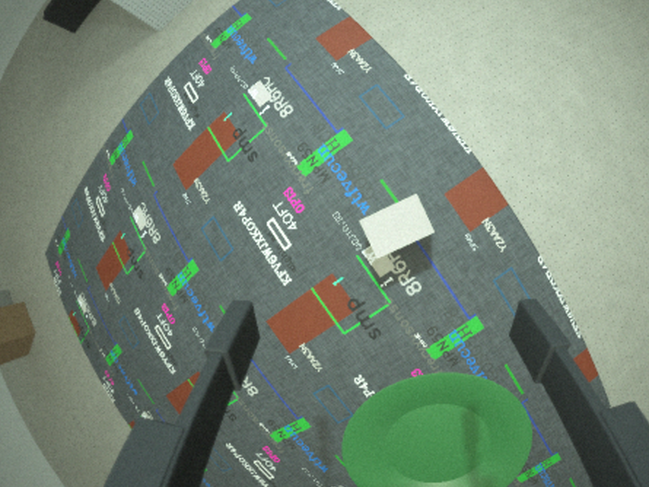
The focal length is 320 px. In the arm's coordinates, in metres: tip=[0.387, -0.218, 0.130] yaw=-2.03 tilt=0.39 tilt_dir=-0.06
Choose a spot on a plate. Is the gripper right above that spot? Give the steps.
Plate: pixel (436, 443)
Going straight down, the gripper lands at: (402, 270)
Offset right in the picture ≈ 0.041 m
Offset up in the picture ≈ -0.171 m
Picture right, in the arm's axes = (cos(yaw), sin(yaw)) = (cos(-2.03), sin(-2.03)) = (-0.443, -0.896)
Picture up, in the arm's axes = (-sin(yaw), cos(yaw)) = (0.896, -0.443)
Move = offset right × picture right + offset up × picture up = 0.041 × (-0.443, -0.896) + (-0.171) × (0.896, -0.443) = (-0.171, 0.039) m
Target = tip + move = (0.387, -0.218) + (-0.171, 0.039) = (0.216, -0.179) m
Distance to move = √((-0.171)² + 0.039²) = 0.175 m
Lined up (within 0.02 m)? 0.175 ≥ 0.02, so no
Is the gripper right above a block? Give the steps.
Block: pixel (397, 226)
Going straight down, the gripper lands at: (402, 270)
Offset right in the picture ≈ -0.003 m
Offset up in the picture ≈ 0.037 m
Picture right, in the arm's axes = (cos(yaw), sin(yaw)) = (cos(-2.03), sin(-2.03)) = (-0.443, -0.896)
Picture up, in the arm's axes = (-sin(yaw), cos(yaw)) = (0.896, -0.443)
Move = offset right × picture right + offset up × picture up = -0.003 × (-0.443, -0.896) + 0.037 × (0.896, -0.443) = (0.034, -0.014) m
Target = tip + move = (0.387, -0.218) + (0.034, -0.014) = (0.421, -0.232) m
Distance to move = √(0.034² + (-0.014)²) = 0.037 m
Lined up (within 0.02 m)? 0.037 ≥ 0.02, so no
